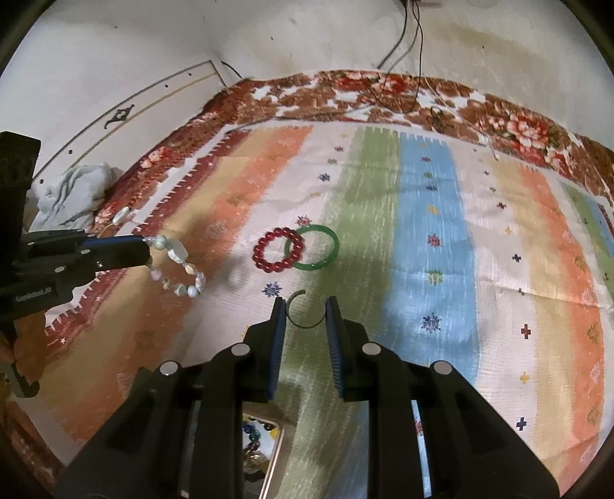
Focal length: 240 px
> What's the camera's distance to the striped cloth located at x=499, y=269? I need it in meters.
Approximately 0.242 m.
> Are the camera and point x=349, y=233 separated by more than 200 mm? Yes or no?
yes
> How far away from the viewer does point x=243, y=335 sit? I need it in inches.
Roughly 9.7 in.
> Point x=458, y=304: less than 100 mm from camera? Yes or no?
no
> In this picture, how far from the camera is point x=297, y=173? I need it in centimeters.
Point x=297, y=173 sits about 43.2 cm away.
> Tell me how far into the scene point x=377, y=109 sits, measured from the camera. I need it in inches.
Roughly 23.7 in.
